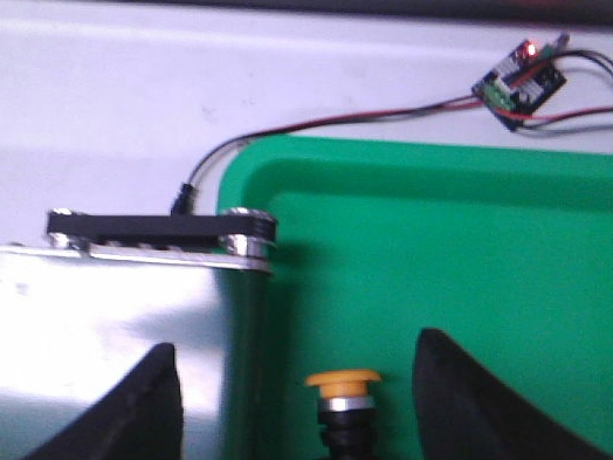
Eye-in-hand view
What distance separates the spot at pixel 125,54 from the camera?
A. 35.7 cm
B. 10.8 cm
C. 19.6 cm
A
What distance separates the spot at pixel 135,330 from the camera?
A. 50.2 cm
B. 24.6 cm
B
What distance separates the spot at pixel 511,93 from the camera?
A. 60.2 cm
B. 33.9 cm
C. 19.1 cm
B
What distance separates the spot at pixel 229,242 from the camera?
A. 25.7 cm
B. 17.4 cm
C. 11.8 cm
A
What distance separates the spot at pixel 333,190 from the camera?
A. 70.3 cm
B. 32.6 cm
B
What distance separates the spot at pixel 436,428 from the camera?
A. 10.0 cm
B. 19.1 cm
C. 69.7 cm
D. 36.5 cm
A
